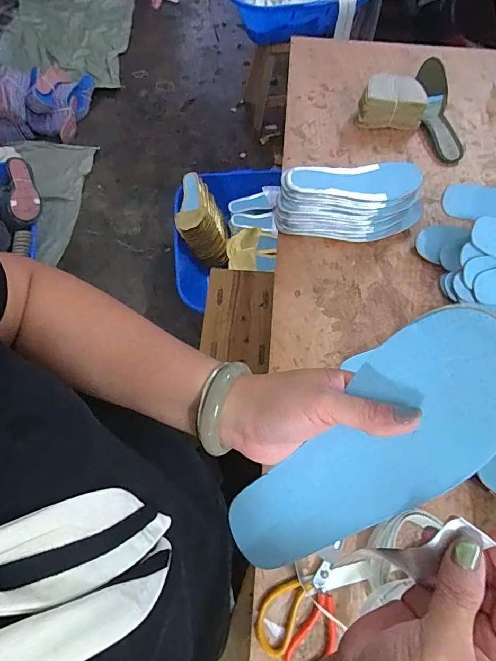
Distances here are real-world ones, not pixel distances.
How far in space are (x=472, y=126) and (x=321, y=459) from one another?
100.3cm

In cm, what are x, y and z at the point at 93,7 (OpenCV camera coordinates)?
(-85.7, -178.9, 225.0)

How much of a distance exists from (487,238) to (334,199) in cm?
27.6

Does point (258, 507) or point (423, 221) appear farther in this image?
point (423, 221)

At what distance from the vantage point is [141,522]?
21.7cm

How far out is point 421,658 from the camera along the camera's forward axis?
206 mm

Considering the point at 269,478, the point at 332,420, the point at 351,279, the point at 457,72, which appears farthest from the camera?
the point at 457,72

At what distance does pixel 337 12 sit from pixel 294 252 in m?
1.075

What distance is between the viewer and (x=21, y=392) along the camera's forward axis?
0.179 metres

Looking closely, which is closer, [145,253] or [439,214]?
[439,214]

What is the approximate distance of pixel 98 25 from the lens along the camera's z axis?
7.348 ft

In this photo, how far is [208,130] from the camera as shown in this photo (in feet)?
6.345

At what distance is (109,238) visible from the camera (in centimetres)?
167.3

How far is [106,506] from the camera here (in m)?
0.190

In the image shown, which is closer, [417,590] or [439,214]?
[417,590]

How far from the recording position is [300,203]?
743 millimetres

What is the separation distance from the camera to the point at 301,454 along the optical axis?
0.293 m

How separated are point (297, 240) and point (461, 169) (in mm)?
427

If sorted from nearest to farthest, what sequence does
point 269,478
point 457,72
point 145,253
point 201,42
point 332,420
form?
point 332,420
point 269,478
point 457,72
point 145,253
point 201,42

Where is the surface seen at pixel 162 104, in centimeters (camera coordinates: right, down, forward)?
(-41.3, -109.8, 197.7)

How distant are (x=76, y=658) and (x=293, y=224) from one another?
736mm

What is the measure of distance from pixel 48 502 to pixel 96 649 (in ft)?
0.188

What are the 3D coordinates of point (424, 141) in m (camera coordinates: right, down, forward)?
(0.405, -0.434, 0.933)
